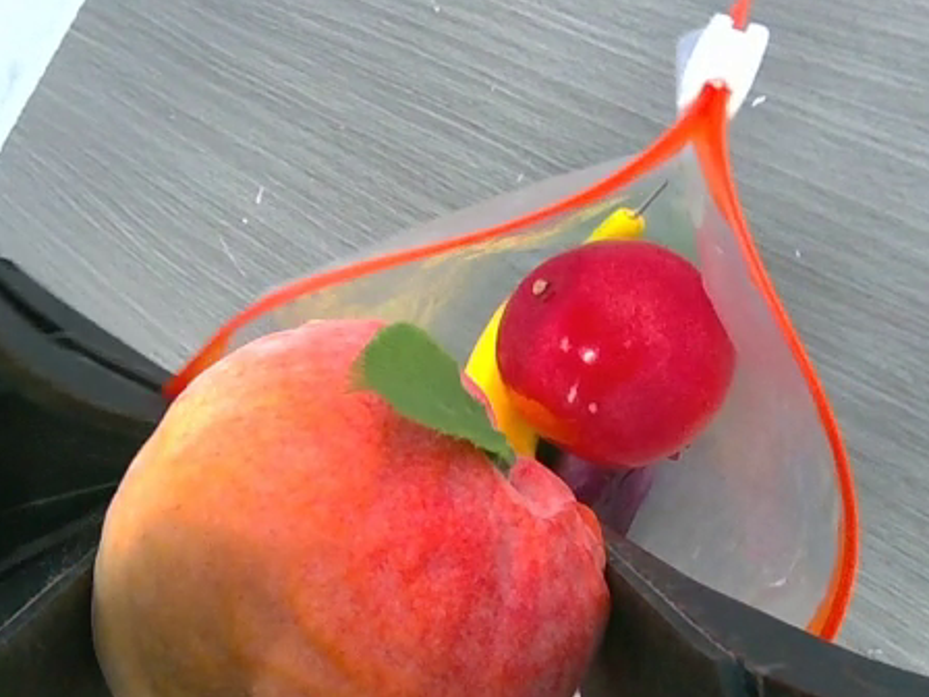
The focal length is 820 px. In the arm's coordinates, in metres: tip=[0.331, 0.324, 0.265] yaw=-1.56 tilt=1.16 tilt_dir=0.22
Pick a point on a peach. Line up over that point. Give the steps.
Peach: pixel (351, 615)
Spot straight below the gripper: (354, 534)
Offset right in the image ≈ 0.024 m
Offset up in the image ≈ -0.016 m
Image right, in the arm's axes = (cos(yaw), sin(yaw)) = (cos(-1.56), sin(-1.56)) = (0.011, -1.000)
Image up, in the arm's axes = (-sin(yaw), cos(yaw)) = (1.000, 0.011)
Move = offset right × image right + offset up × image up = 0.024 × (0.011, -1.000) + (-0.016) × (1.000, 0.011) = (-0.016, -0.024) m
Target = tip + move = (0.331, 0.324) + (-0.016, -0.024) = (0.315, 0.300) m
Length of the move = √((-0.016)² + (-0.024)²) = 0.029 m
Lined up already (within 0.02 m)? 0.029 ≥ 0.02, so no
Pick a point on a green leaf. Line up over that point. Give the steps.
Green leaf: pixel (403, 366)
Spot straight below the gripper: (354, 534)
Offset right in the image ≈ 0.027 m
Offset up in the image ≈ 0.016 m
Image right, in the arm's axes = (cos(yaw), sin(yaw)) = (cos(-1.56), sin(-1.56)) = (0.011, -1.000)
Image up, in the arm's axes = (-sin(yaw), cos(yaw)) = (1.000, 0.011)
Move = offset right × image right + offset up × image up = 0.027 × (0.011, -1.000) + 0.016 × (1.000, 0.011) = (0.016, -0.027) m
Target = tip + move = (0.331, 0.324) + (0.016, -0.027) = (0.347, 0.297) m
Length of the move = √(0.016² + (-0.027)²) = 0.031 m
Lined up already (within 0.02 m)? 0.031 ≥ 0.02, so no
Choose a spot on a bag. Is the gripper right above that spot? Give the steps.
Bag: pixel (753, 511)
Spot straight below the gripper: (354, 534)
Offset right in the image ≈ 0.067 m
Offset up in the image ≈ 0.032 m
Image right, in the arm's axes = (cos(yaw), sin(yaw)) = (cos(-1.56), sin(-1.56)) = (0.011, -1.000)
Image up, in the arm's axes = (-sin(yaw), cos(yaw)) = (1.000, 0.011)
Move = offset right × image right + offset up × image up = 0.067 × (0.011, -1.000) + 0.032 × (1.000, 0.011) = (0.033, -0.067) m
Target = tip + move = (0.331, 0.324) + (0.033, -0.067) = (0.364, 0.257) m
Length of the move = √(0.033² + (-0.067)²) = 0.075 m
Lined up (within 0.02 m)? 0.075 ≥ 0.02, so no
